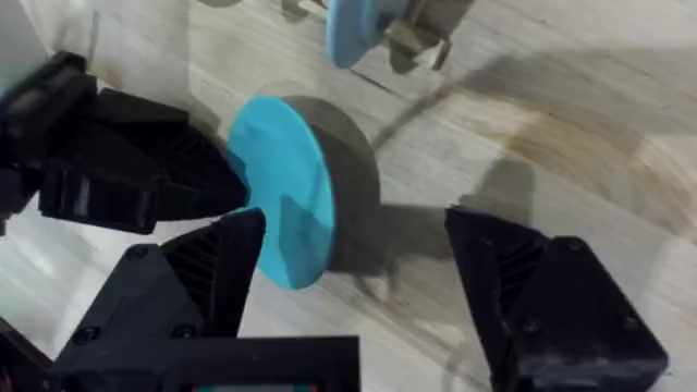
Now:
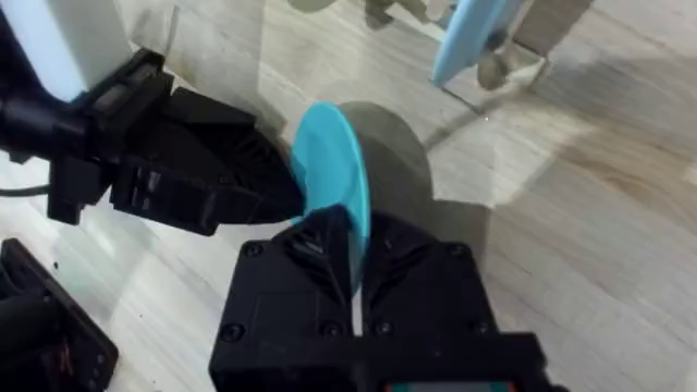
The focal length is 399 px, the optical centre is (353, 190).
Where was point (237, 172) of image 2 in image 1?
[167, 170]
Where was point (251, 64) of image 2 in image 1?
[179, 66]
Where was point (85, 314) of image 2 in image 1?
[25, 339]
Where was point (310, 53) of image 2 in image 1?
[234, 51]
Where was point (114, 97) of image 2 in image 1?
[30, 101]
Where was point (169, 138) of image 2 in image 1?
[90, 139]
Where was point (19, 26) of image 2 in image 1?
out of view
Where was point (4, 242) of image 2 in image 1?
out of view
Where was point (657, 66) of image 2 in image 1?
[541, 42]
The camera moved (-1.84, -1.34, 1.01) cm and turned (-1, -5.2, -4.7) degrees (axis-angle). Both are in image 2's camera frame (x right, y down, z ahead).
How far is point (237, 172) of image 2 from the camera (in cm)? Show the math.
Same point in image 1: (167, 170)
Lens distortion: small
Without the rotation = (167, 170) rotated by (1, 5.2, 4.7) degrees = (212, 151)
Parallax in x = 212 − 237 = -25 px
Pixels from centre = 212 − 353 = -141 px
Depth = (focal length × move right − pixels from centre × move ahead) / parallax = (399 × (-1.84) − (-141) × 1.01) / (-25) = (-734.16 − (-142.41)) / (-25) = -591.75 / (-25) = 23.7 cm
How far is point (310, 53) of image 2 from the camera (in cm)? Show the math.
Same point in image 1: (234, 51)
Lens distortion: small
Without the rotation = (234, 51) rotated by (1, 5.2, 4.7) degrees = (284, 38)
Parallax in x = 284 − 310 = -26 px
Pixels from centre = 284 − 353 = -69 px
Depth = (focal length × move right − pixels from centre × move ahead) / parallax = (399 × (-1.84) − (-69) × 1.01) / (-26) = (-734.16 − (-69.69)) / (-26) = -664.47 / (-26) = 25.6 cm
